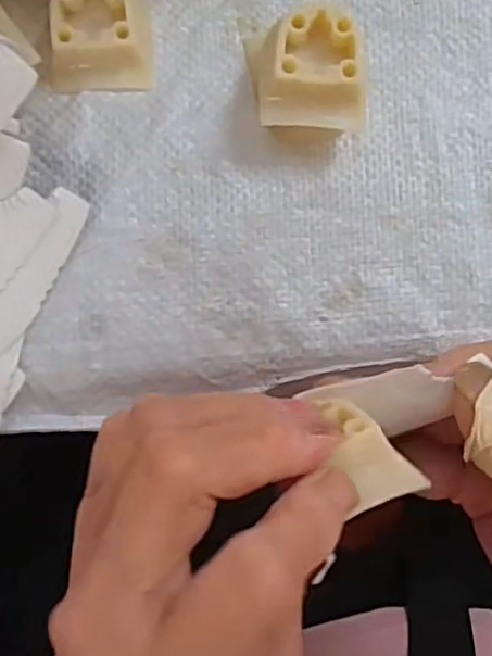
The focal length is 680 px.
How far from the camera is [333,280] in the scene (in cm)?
25.9

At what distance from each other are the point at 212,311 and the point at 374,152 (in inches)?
3.50

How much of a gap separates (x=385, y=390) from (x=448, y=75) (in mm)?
149

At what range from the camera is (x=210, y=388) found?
10.30 inches

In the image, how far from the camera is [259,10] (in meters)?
0.264

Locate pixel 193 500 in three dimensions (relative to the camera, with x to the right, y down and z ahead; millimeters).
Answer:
(-11, 37, 149)

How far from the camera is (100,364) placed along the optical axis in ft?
0.841

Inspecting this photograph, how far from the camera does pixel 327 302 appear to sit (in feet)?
0.850

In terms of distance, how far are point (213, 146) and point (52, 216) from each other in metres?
0.066

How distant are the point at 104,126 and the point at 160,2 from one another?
5.4 cm

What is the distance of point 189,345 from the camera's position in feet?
0.843

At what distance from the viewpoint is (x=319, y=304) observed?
0.259m

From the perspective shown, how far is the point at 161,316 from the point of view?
25.7cm

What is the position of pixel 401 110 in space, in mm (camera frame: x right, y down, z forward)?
(62, -87, 264)

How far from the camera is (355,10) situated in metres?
0.266

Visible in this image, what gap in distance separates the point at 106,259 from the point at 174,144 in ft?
0.167

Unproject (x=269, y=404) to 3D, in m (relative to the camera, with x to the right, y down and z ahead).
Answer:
(0.007, 0.020, 0.179)

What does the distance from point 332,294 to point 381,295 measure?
0.019 metres
